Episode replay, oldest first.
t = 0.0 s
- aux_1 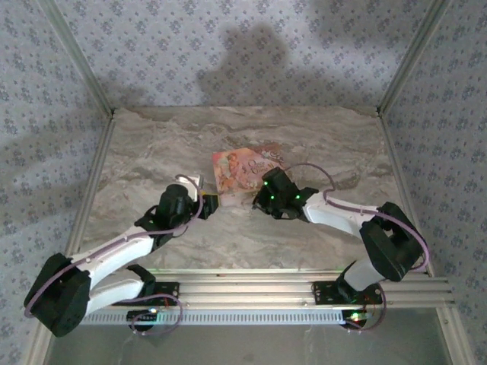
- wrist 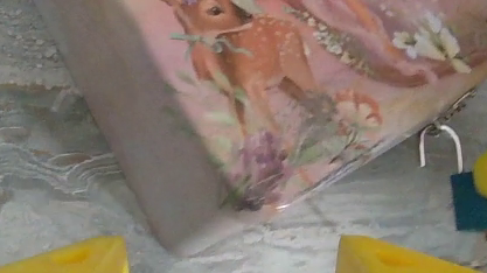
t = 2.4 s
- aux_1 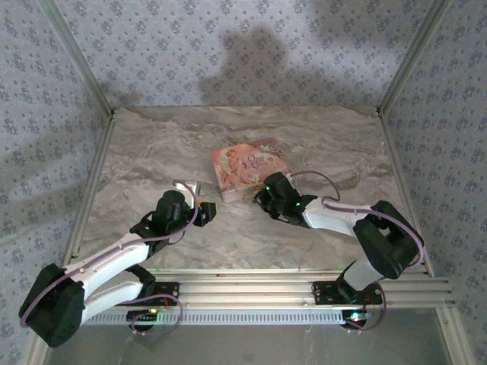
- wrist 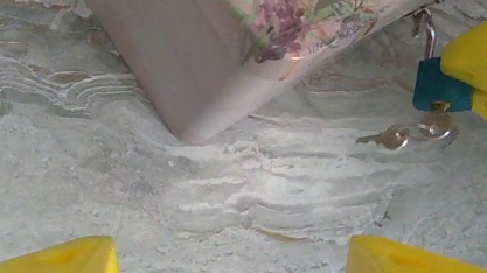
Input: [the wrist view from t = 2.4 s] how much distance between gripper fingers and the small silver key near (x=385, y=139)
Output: 7.2 in
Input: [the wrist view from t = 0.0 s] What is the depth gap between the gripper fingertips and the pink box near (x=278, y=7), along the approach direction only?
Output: 3.8 in
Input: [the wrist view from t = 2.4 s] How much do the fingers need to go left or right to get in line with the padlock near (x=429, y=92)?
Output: right by 3.6 in
